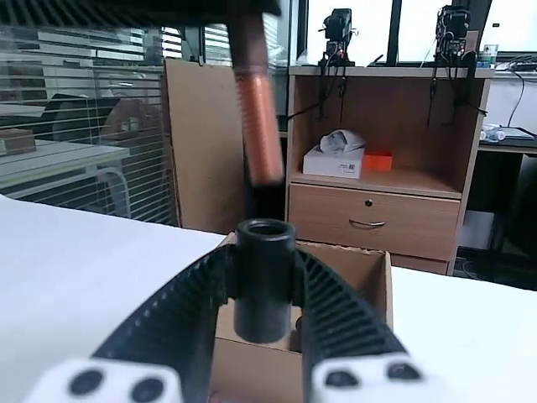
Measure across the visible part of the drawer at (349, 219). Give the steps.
True size ≈ 39.5 cm
Endpoints: (288, 213), (454, 231)
Size in the image = √((454 − 288)² + (231 − 213)²) = 167 px
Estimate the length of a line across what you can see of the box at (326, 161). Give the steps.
True size ≈ 14.9 cm
Endpoints: (304, 161), (361, 163)
Size in the image = √((361 − 304)² + (163 − 161)²) = 57 px
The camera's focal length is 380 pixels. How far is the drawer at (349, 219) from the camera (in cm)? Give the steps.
Distance = focal length × true size ÷ size in the image = 380 × 39.5 ÷ 167 = 89.9 cm
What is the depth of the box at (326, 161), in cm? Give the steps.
Distance = focal length × true size ÷ size in the image = 380 × 14.9 ÷ 57 = 99.3 cm
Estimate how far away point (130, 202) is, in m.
0.946
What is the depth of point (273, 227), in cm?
13.4
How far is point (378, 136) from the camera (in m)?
1.117
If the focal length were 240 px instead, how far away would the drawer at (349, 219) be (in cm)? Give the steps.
Distance = focal length × true size ÷ size in the image = 240 × 39.5 ÷ 167 = 56.8 cm
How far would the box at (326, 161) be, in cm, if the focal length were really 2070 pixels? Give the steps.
Distance = focal length × true size ÷ size in the image = 2070 × 14.9 ÷ 57 = 541.1 cm
